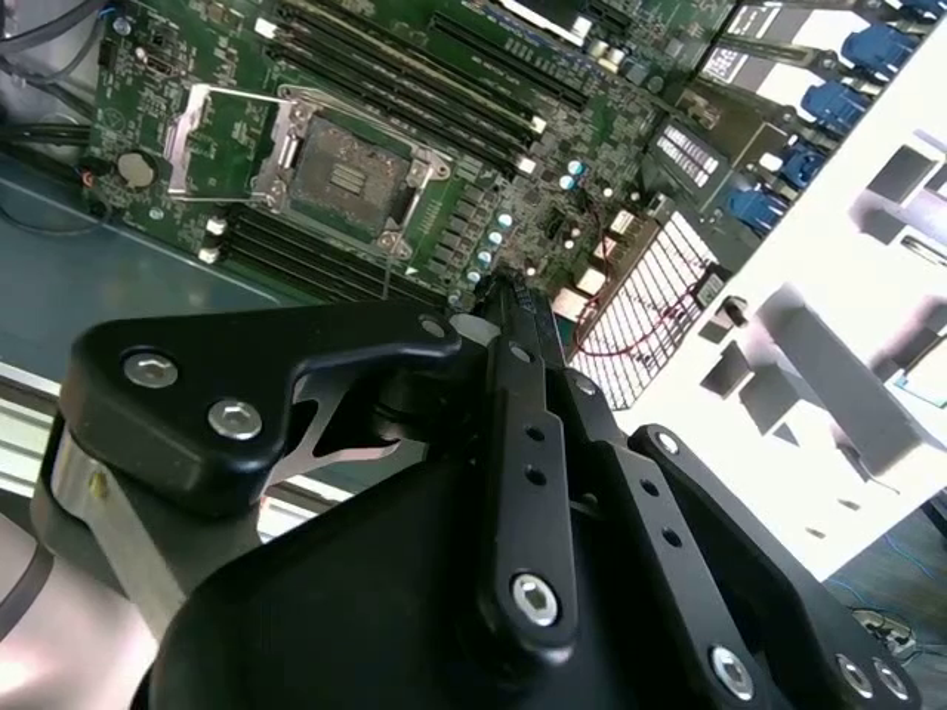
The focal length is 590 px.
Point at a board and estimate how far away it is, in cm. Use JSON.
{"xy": [537, 126], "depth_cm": 30.3}
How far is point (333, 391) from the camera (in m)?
0.10
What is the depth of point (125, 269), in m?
0.33
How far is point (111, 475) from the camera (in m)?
0.07
